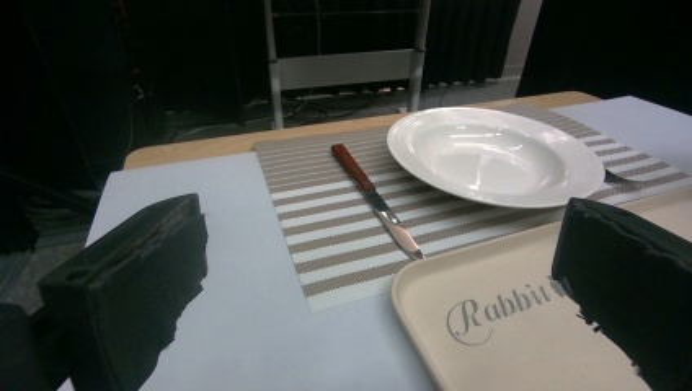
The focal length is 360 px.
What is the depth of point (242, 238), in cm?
30.1
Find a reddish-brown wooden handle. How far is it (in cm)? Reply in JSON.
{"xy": [341, 155], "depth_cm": 40.1}
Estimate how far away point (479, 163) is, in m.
0.397
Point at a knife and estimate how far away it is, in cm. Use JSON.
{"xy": [400, 233], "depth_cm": 30.5}
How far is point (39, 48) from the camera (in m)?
1.045
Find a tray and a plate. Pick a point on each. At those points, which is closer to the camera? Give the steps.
Tray: at (500, 336), depth: about 22.6 cm
Plate: at (496, 158), depth: about 40.6 cm
Compare the depths: 22.6 < 40.6
Closer to the camera: tray
